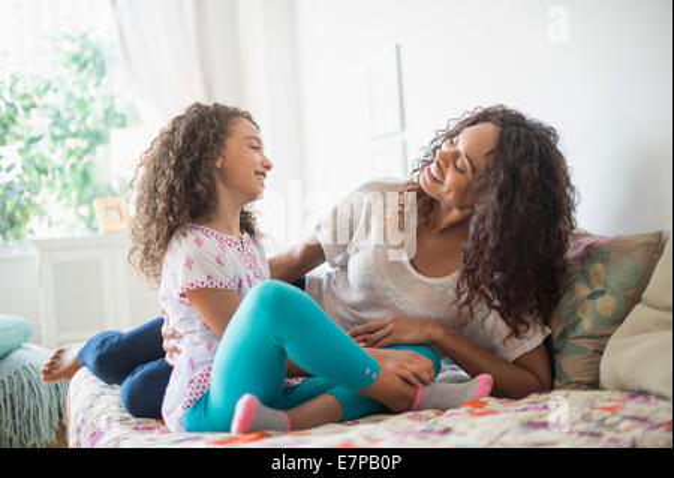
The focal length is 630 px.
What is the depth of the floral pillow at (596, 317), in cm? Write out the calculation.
Edges: (620, 235), (580, 389)
Actual span ≈ 32.8 cm
Span in pixels = √((620 - 580)² + (389 - 235)²) = 159 px
Depth = focal length × actual span / span in pixels = 630 × 32.8 / 159 = 130.0 cm
